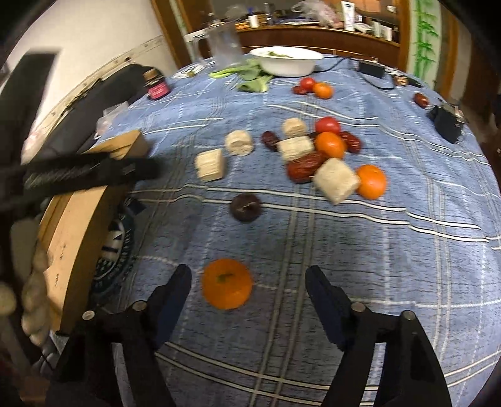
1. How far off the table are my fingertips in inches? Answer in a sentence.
To bring its tips level with the table, the hand must descend 0.7 inches.
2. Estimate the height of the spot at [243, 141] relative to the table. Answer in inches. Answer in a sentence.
The spot at [243, 141] is 0.7 inches above the table.
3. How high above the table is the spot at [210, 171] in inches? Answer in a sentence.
Measured up from the table, the spot at [210, 171] is at 0.7 inches.
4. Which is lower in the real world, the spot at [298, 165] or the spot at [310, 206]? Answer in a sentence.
The one that's lower is the spot at [310, 206].
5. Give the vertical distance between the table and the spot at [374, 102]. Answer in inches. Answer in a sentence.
Relative to the table, the height of the spot at [374, 102] is 0.8 inches.
